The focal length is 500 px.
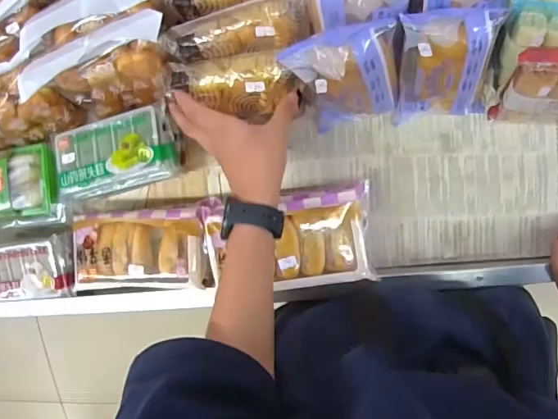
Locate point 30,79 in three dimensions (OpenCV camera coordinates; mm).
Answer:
(-282, -151, 503)

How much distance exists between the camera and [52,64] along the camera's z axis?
500mm

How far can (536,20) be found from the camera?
48.2cm

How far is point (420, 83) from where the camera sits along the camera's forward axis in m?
0.538

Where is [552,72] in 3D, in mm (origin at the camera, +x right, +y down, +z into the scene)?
(289, -159, 476)

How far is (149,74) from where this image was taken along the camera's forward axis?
1.826 feet

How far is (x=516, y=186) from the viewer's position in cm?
60.6

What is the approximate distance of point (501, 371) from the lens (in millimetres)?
381

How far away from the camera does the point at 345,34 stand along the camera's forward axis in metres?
0.479

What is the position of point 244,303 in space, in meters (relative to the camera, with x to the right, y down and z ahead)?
(-0.032, 0.086, 0.461)

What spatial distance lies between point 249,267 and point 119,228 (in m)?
0.249

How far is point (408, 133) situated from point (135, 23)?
359 mm

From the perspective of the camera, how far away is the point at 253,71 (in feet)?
1.786

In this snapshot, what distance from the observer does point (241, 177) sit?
1.635 feet
